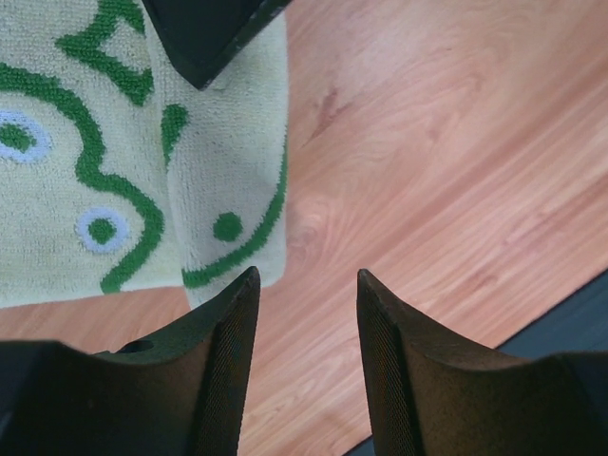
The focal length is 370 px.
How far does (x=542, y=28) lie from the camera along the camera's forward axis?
0.16 meters

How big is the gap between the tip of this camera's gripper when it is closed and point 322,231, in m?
0.05

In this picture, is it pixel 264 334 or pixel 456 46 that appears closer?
pixel 456 46

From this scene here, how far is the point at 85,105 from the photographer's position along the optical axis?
132 millimetres

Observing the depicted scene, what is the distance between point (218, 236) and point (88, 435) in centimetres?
12.0

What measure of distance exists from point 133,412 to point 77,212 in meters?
0.12

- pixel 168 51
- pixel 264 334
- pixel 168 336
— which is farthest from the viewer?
pixel 264 334

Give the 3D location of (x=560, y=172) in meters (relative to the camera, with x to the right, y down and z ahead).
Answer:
(0.136, -0.032, 0.199)

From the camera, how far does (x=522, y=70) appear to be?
169mm

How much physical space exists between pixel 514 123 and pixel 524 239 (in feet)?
0.24

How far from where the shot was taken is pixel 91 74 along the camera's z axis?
12.8cm

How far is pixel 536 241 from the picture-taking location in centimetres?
21.8

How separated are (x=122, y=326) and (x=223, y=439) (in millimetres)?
133

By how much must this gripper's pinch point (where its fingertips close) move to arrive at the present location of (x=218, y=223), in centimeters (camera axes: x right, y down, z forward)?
(-3.8, -2.3, 0.7)

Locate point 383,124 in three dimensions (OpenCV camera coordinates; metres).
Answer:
(0.034, -0.049, 0.170)

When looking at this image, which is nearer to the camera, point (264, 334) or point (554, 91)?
point (554, 91)

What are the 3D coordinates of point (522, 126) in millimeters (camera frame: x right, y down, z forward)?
(105, -52, 182)

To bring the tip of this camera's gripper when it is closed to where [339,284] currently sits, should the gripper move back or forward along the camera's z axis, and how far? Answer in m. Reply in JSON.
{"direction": "forward", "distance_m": 0.060}

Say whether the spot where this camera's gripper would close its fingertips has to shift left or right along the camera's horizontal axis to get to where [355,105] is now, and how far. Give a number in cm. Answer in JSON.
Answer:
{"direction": "right", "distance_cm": 2.1}

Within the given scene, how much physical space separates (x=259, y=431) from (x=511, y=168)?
0.760ft

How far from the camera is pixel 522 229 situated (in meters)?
0.21

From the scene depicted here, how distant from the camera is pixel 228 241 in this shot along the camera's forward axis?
0.16 m

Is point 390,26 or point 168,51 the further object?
point 390,26

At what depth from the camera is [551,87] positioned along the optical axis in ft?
0.57

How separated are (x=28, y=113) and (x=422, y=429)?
0.16m

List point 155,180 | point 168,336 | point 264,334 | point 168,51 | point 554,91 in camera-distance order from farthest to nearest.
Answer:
point 264,334 > point 554,91 > point 155,180 > point 168,51 > point 168,336

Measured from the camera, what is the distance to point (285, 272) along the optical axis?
199mm
